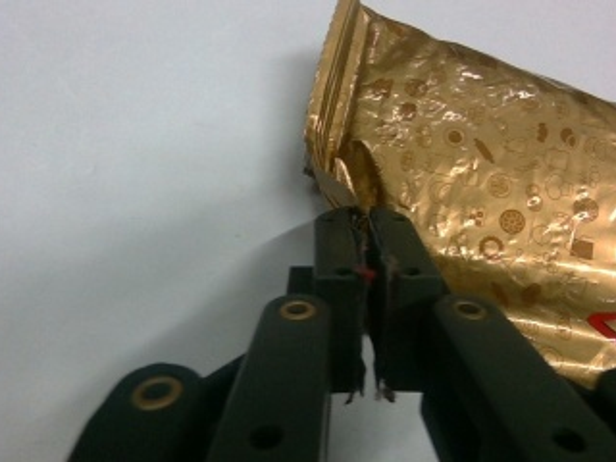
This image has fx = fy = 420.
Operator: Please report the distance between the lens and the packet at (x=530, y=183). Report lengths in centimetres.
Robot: 9 centimetres
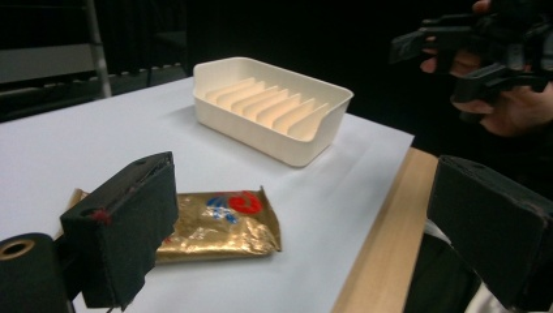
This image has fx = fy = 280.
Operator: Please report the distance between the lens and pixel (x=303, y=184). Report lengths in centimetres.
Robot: 38 centimetres
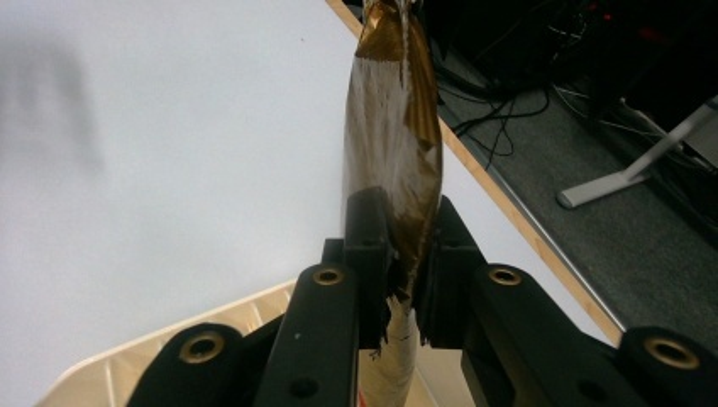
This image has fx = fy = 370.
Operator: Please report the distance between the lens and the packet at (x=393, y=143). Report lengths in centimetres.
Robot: 8 centimetres
